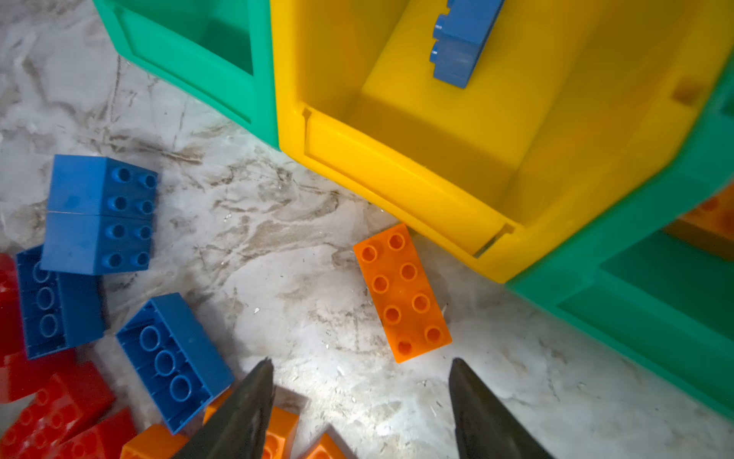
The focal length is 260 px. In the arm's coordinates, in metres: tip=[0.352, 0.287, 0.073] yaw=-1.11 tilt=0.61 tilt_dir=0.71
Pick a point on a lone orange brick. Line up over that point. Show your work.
Lone orange brick: at (401, 292)
Where the gripper would land: (378, 334)
Error right in the image ≈ 0.014 m
Error up in the image ≈ 0.023 m
Image right, in the arm's axes = (cos(yaw), sin(yaw)) = (cos(-1.11), sin(-1.11)) = (0.445, -0.896)
Image up, in the arm's axes = (-sin(yaw), cos(yaw)) = (0.896, 0.445)
Move = error right * image right + error up * image up = 0.014 * (0.445, -0.896) + 0.023 * (0.896, 0.445) = (0.027, -0.002) m
New position = tip + move = (0.352, 0.287) + (0.027, -0.002) = (0.379, 0.285) m
Length of the move = sqrt(0.027^2 + (-0.002)^2) = 0.027 m
Lined up to begin with (within 0.02 m)? 0.027 >= 0.02, so no
